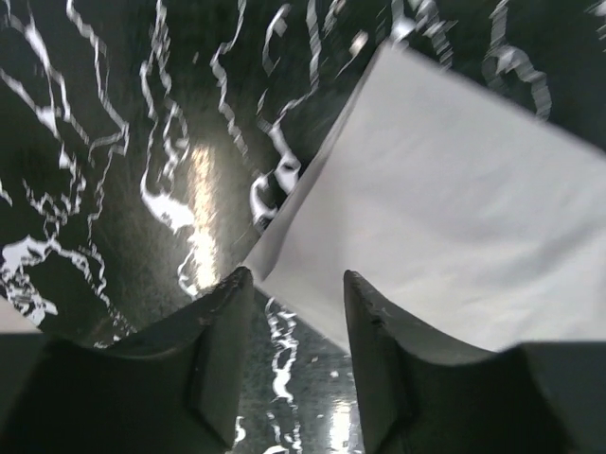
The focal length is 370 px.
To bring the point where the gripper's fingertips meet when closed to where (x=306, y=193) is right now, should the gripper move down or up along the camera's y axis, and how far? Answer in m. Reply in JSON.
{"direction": "up", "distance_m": 0.038}

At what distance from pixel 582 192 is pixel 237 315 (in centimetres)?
18.8

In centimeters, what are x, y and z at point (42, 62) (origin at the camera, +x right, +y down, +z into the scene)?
(-12.0, -7.7, 16.7)

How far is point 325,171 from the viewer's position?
7.23 inches

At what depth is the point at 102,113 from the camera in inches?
6.83

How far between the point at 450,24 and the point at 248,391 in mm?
219

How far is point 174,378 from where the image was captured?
0.062 metres

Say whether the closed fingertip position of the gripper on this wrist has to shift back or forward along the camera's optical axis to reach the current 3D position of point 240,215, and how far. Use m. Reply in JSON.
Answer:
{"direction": "forward", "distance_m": 0.039}

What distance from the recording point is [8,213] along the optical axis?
184mm

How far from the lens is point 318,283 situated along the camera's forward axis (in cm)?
19.8

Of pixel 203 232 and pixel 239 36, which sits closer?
pixel 239 36

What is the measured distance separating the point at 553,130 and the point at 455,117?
0.051 metres

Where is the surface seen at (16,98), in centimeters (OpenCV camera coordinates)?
(-13.4, -6.2, 17.1)

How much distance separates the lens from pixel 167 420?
0.062 meters

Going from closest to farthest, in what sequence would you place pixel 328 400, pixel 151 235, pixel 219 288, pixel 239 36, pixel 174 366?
pixel 174 366, pixel 219 288, pixel 239 36, pixel 151 235, pixel 328 400

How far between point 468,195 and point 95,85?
0.189m

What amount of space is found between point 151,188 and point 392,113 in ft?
0.406

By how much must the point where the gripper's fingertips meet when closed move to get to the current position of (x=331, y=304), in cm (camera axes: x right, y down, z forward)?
(1.7, 2.1, 5.2)

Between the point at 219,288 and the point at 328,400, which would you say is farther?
the point at 328,400

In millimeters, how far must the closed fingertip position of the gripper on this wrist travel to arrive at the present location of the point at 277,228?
47

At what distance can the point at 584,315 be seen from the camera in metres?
0.209

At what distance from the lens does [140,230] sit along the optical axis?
188 millimetres

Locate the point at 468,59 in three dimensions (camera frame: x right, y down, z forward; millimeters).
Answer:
(78, -81, 173)

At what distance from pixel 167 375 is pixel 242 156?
13.6 centimetres

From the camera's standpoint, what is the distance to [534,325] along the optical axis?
20.9cm

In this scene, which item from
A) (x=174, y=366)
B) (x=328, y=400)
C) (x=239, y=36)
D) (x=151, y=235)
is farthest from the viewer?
(x=328, y=400)
